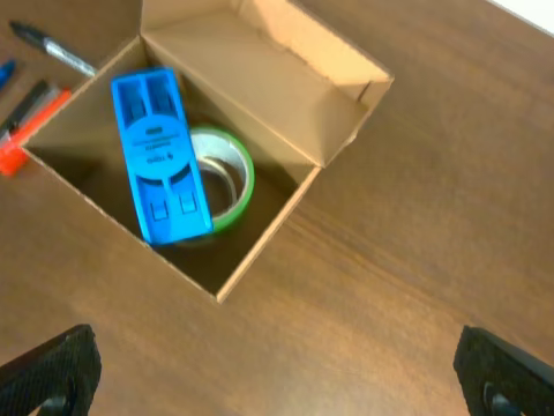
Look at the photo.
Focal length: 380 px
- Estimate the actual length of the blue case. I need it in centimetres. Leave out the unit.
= 14.4
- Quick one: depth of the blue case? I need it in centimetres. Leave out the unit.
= 29.6
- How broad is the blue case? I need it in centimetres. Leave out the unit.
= 5.2
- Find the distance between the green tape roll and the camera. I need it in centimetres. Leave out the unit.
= 35.6
